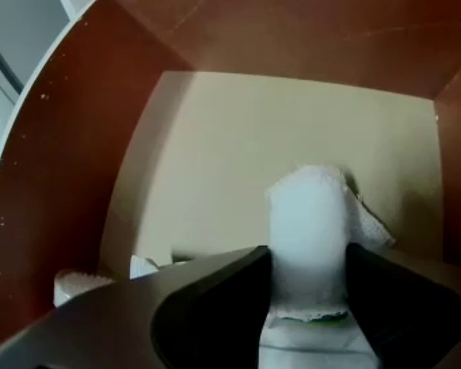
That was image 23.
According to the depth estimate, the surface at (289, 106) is 14.9cm from the camera.
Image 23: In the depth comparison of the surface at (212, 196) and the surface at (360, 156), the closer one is the surface at (360, 156).
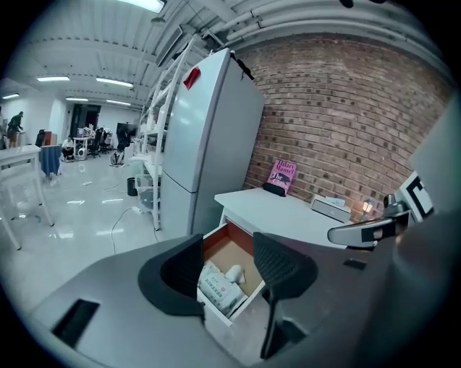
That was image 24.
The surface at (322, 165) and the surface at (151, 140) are 197.8cm apart.
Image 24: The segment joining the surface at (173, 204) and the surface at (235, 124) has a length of 67.7cm.
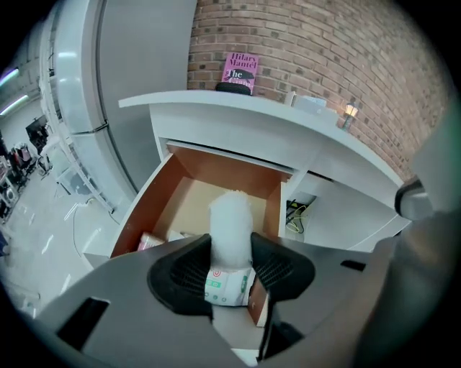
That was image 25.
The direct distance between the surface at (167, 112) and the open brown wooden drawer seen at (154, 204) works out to 20.5cm.
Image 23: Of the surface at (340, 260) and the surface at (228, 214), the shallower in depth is the surface at (340, 260).
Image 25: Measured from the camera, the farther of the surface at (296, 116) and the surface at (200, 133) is the surface at (200, 133).
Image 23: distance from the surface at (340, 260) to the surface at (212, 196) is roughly 9.6cm
